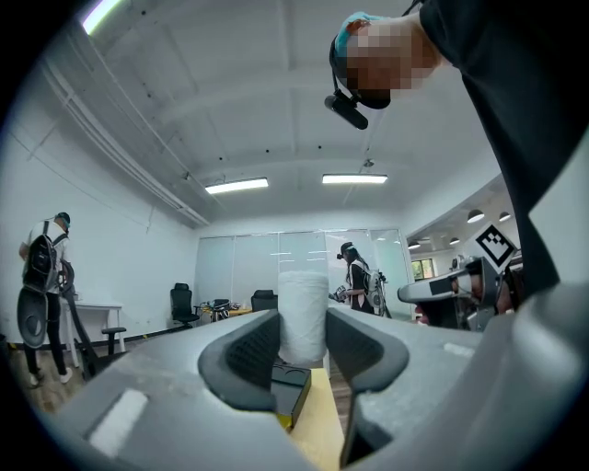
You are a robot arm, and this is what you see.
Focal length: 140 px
### How far back from the lens is the spot at (183,278) in cm? Number only.
260

### What's the distance to the spot at (285,166) from the camera position in cm? Number only.
258

### Ranking the spot at (202,133) and the spot at (385,265) by distance from the camera, which comes out farther?
spot at (385,265)

### How far from the spot at (285,166) is the spot at (366,241) in cm? Number only.
239

### I want to know how far the spot at (244,260) is from the camera. Measure in cm. Number only.
294

### Work out how far the spot at (253,285) is from the camera's viewpoint. Measure in cm. Number only.
278

### I want to know how far the spot at (366,241) is from the camera. Measure in cm. Number only.
298

